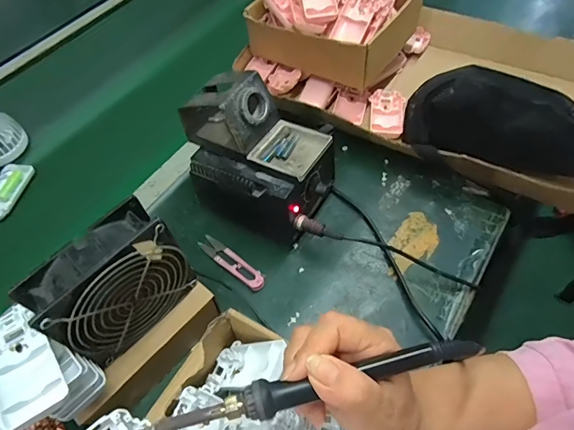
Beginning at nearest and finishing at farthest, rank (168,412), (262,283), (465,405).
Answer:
(465,405) → (168,412) → (262,283)

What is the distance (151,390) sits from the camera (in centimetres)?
39.8

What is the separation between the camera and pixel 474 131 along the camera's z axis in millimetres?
493

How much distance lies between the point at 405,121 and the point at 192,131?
0.300 m

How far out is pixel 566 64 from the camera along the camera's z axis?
25.03 inches

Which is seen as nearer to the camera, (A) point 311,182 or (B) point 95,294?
(B) point 95,294

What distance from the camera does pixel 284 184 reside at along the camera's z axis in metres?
0.432

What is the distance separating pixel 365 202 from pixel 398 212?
43 millimetres

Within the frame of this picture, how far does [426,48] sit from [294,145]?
0.394m

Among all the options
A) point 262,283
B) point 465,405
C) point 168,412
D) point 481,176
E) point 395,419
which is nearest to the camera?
point 395,419

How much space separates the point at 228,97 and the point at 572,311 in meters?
1.263

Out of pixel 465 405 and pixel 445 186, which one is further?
pixel 445 186

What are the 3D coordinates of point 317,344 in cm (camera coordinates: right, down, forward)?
(1.8, 7.7, 23.4)

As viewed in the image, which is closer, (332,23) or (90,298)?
(90,298)

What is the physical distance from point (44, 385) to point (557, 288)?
132.8cm

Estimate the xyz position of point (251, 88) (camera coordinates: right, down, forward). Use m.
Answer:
(-0.037, -0.131, 0.425)

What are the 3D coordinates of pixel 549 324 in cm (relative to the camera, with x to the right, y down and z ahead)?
(78.7, 33.3, 121.2)

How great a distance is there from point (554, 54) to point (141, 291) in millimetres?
682

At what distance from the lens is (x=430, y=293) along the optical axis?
453 millimetres

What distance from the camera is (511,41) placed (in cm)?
64.9

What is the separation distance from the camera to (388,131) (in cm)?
59.1

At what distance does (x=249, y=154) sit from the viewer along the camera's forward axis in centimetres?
44.8

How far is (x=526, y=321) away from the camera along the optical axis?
4.070 feet
